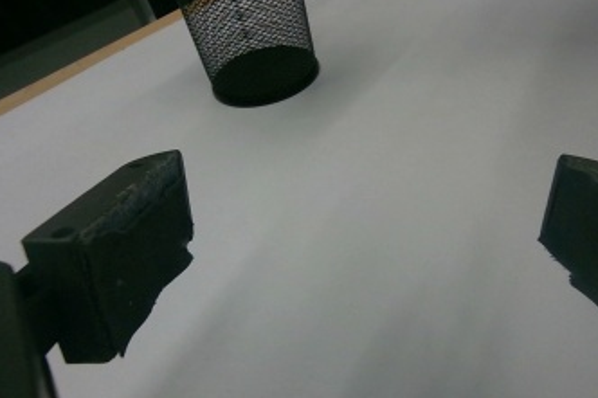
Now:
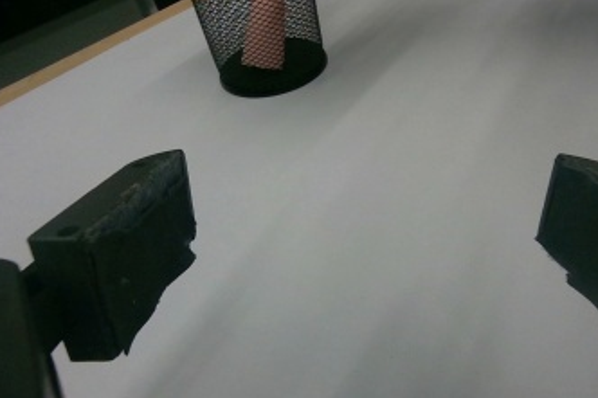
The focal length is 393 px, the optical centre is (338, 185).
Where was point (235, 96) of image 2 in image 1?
[227, 105]
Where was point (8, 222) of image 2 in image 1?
[1, 234]
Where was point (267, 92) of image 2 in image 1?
[260, 100]
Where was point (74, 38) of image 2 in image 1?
[73, 49]
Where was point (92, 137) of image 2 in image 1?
[86, 148]
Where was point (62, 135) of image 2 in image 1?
[56, 146]
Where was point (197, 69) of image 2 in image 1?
[191, 78]
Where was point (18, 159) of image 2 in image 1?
[13, 171]
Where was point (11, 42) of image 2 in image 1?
[10, 53]
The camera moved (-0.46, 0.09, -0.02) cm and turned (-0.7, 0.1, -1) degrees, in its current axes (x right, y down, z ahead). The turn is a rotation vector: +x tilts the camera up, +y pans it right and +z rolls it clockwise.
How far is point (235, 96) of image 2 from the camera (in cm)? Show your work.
In image 1: (227, 105)
Lens distortion: small
Without the rotation = (227, 105) rotated by (0.7, -0.1, 1) degrees = (227, 98)
Parallax in x = 227 - 235 = -8 px, too small to triangulate
Depth ≈ 28.2 cm
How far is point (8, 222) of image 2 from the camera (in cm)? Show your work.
In image 1: (1, 234)
Lens distortion: small
Without the rotation = (1, 234) rotated by (0.7, -0.1, 1) degrees = (0, 223)
Parallax in x = 0 - 8 = -8 px, too small to triangulate
Depth ≈ 21.4 cm
